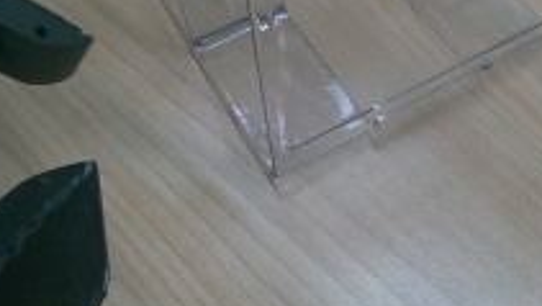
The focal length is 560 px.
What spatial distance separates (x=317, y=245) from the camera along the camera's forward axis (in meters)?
0.204

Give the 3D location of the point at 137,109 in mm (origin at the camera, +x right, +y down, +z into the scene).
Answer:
(-57, -19, 243)

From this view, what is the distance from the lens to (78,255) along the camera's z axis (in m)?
0.085

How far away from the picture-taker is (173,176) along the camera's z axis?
225 mm

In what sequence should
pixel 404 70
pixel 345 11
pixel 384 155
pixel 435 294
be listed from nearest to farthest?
pixel 435 294 → pixel 384 155 → pixel 404 70 → pixel 345 11

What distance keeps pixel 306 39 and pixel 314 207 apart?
0.272 ft

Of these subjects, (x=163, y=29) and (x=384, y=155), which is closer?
(x=384, y=155)

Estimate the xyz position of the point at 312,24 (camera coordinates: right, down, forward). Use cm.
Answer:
(1.9, -5.9, 25.8)

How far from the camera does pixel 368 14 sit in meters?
0.259

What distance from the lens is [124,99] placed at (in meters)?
0.246

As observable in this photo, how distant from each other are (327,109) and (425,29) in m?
0.062

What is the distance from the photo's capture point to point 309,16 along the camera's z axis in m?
0.261

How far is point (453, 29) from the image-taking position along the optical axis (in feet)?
0.818

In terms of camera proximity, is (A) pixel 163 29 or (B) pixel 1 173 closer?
(B) pixel 1 173

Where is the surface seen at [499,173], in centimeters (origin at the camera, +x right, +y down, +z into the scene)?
(8.9, 0.8, 21.2)

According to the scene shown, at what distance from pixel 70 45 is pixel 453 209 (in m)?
0.143

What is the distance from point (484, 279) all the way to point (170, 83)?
0.151 metres

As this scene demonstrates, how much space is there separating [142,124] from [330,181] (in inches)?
3.28

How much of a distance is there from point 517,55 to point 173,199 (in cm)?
15.9

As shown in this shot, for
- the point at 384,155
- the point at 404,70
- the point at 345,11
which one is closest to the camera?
the point at 384,155

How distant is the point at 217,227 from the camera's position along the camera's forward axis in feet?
0.696

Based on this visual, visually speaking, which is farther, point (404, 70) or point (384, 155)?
point (404, 70)

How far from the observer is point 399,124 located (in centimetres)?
22.7
